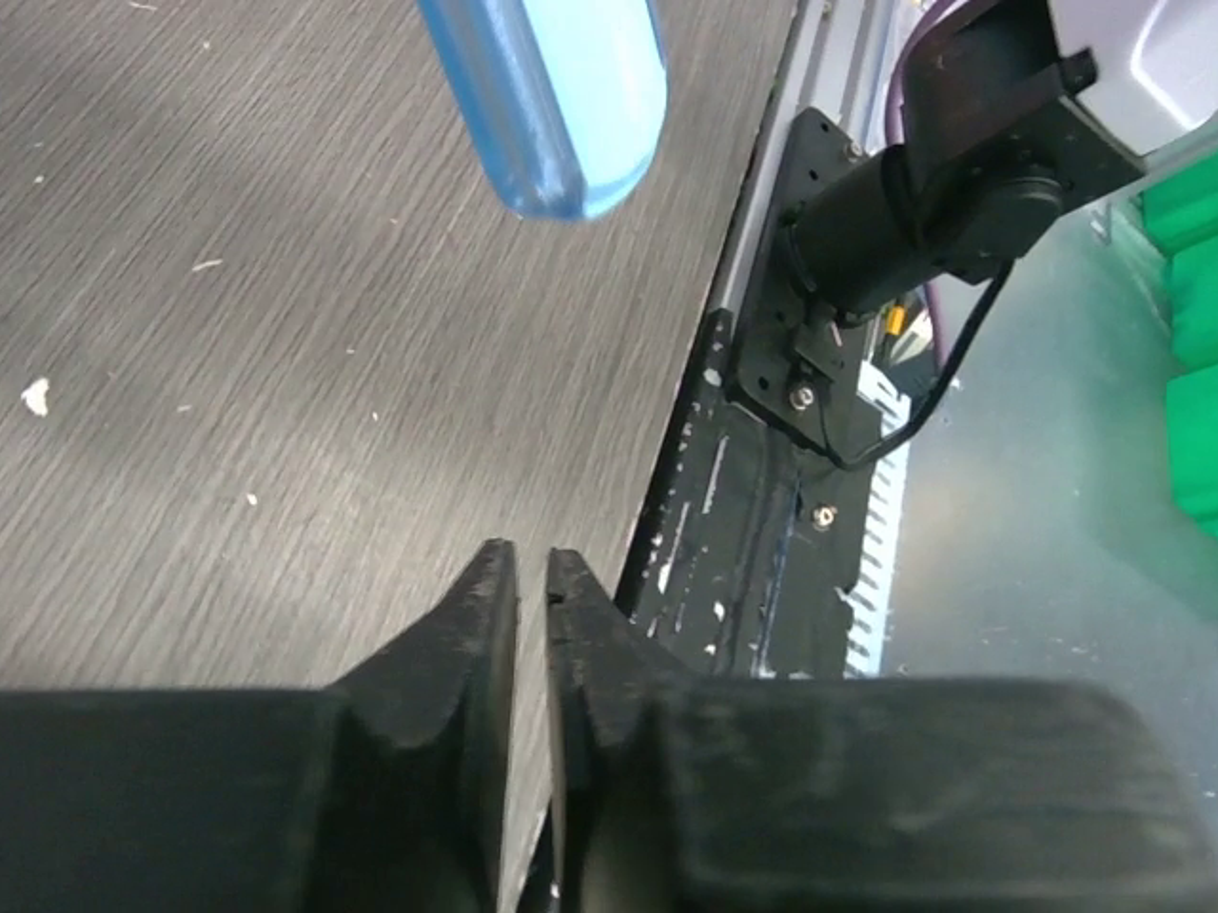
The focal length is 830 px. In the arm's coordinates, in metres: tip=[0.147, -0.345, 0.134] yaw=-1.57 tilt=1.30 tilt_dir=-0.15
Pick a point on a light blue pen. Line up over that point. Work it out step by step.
Light blue pen: pixel (550, 61)
Spot straight below the gripper: (341, 652)
Offset right in the image ≈ -0.039 m, after correcting for the viewing angle (in raw pixels, the point is right of the landing spot)
Offset up in the image ≈ 0.024 m
Image right, in the arm's axes = (cos(yaw), sin(yaw)) = (cos(-1.57), sin(-1.57)) = (0.001, -1.000)
Image up, in the arm's axes = (-sin(yaw), cos(yaw)) = (1.000, 0.001)
Move = offset right * image right + offset up * image up = -0.039 * (0.001, -1.000) + 0.024 * (1.000, 0.001) = (0.024, 0.039) m
Goal = tip + move = (0.147, -0.345) + (0.024, 0.039) = (0.171, -0.306) m
Distance to move = sqrt(0.024^2 + 0.039^2) = 0.046 m
Already lined up (within 0.02 m)? 0.046 >= 0.02, so no
